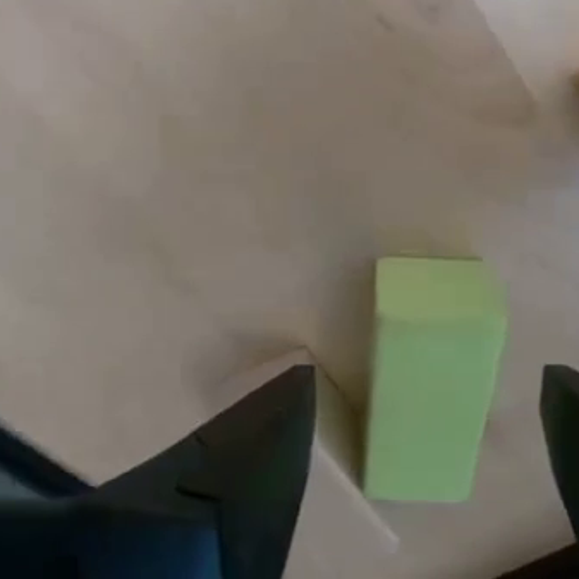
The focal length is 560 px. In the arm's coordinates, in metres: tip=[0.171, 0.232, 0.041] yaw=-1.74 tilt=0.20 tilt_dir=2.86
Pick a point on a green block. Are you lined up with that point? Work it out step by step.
Green block: at (438, 294)
Where the gripper would land: (424, 325)
Error right in the picture: about 0.004 m
Error up in the picture: about 0.003 m
Picture right, in the arm's axes = (cos(yaw), sin(yaw)) = (cos(-1.74), sin(-1.74)) = (-0.168, -0.986)
Picture up, in the arm's axes = (-sin(yaw), cos(yaw)) = (0.986, -0.168)
Move = error right * picture right + error up * picture up = 0.004 * (-0.168, -0.986) + 0.003 * (0.986, -0.168) = (0.002, -0.004) m
New position = tip + move = (0.171, 0.232) + (0.002, -0.004) = (0.173, 0.228) m
Length of the move = sqrt(0.002^2 + (-0.004)^2) = 0.004 m
Lined up (within 0.02 m)? 0.004 < 0.02, so yes
